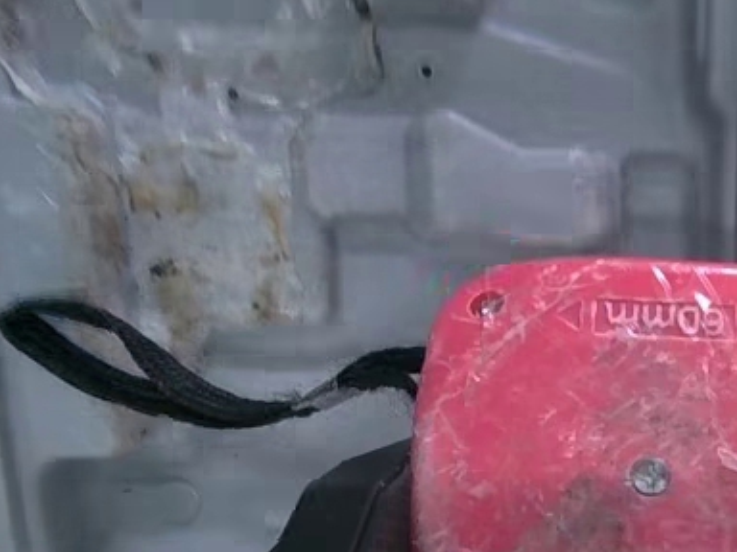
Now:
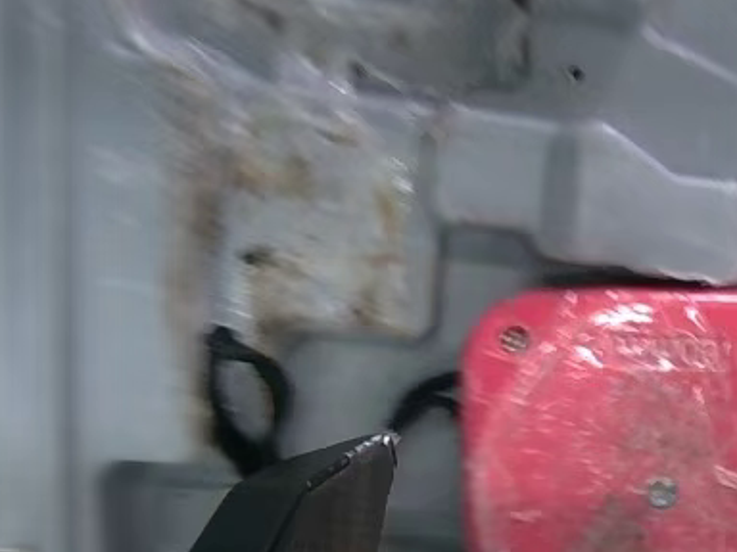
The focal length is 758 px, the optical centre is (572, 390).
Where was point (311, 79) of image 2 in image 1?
[190, 107]
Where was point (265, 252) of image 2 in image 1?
[168, 263]
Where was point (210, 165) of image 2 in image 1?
[102, 191]
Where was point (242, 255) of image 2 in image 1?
[147, 269]
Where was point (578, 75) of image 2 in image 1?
[427, 72]
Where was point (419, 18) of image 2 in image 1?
[281, 41]
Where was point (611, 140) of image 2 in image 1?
[455, 125]
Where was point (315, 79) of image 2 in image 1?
[193, 107]
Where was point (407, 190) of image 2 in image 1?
[286, 194]
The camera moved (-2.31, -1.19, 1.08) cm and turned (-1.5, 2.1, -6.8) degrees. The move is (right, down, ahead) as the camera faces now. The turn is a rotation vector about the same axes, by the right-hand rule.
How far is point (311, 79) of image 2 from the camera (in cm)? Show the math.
Match in image 1: (190, 107)
Lens distortion: small
Without the rotation = (190, 107) rotated by (1.5, -2.1, 6.8) degrees = (189, 32)
Shift in x = 189 - 311 = -122 px
Pixels from centre = 189 - 572 = -383 px
Depth = (focal length × move right - pixels from centre × move ahead) / shift = (758 × (-2.31) - (-383) × 1.08) / (-122) = (-1750.98 - (-413.64)) / (-122) = -1337.34 / (-122) = 11.0 cm
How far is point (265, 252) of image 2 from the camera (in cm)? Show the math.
Match in image 1: (168, 263)
Lens distortion: small
Without the rotation = (168, 263) rotated by (1.5, -2.1, 6.8) degrees = (149, 190)
Shift in x = 149 - 265 = -116 px
Pixels from centre = 149 - 572 = -423 px
Depth = (focal length × move right - pixels from centre × move ahead) / shift = (758 × (-2.31) - (-423) × 1.08) / (-116) = (-1750.98 - (-456.84)) / (-116) = -1294.14 / (-116) = 11.2 cm
